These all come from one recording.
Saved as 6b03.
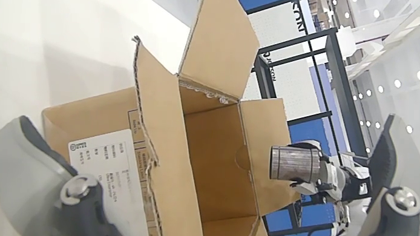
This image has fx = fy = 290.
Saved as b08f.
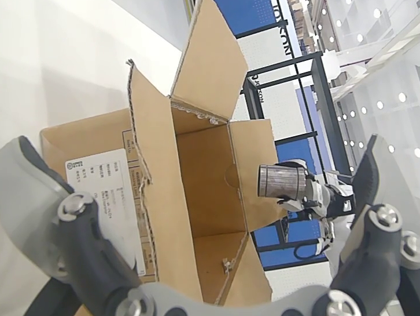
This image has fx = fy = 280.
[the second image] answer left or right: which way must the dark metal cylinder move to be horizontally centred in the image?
left
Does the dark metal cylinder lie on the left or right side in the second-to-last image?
right
